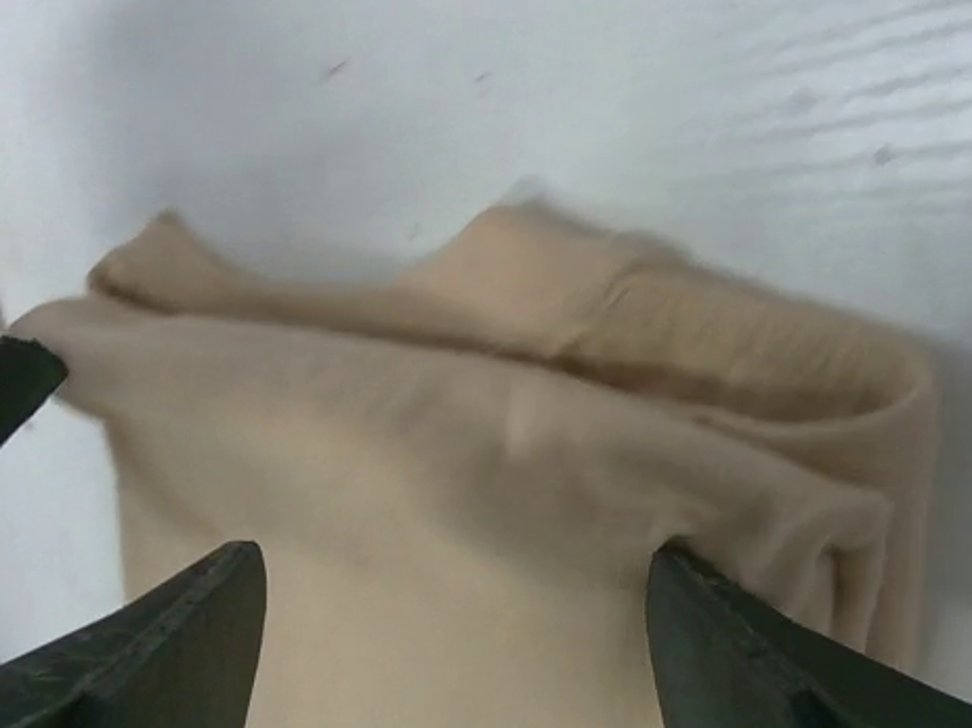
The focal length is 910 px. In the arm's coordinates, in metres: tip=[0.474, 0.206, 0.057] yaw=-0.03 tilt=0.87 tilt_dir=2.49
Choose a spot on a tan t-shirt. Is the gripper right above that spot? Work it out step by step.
Tan t-shirt: pixel (492, 435)
Spot straight below the gripper: (541, 520)
Gap right in the image ≈ -0.014 m
Gap up in the image ≈ 0.012 m
Image right, in the arm's axes = (cos(yaw), sin(yaw)) = (cos(-0.03), sin(-0.03)) = (1.000, -0.030)
Image up, in the arm's axes = (-sin(yaw), cos(yaw)) = (0.030, 1.000)
Move = gap right · image right + gap up · image up = -0.014 · (1.000, -0.030) + 0.012 · (0.030, 1.000) = (-0.014, 0.012) m
New position = tip + move = (0.474, 0.206) + (-0.014, 0.012) = (0.460, 0.218) m
Distance to move = √((-0.014)² + 0.012²) = 0.018 m
Lined up (within 0.02 m)? 0.018 < 0.02, so yes
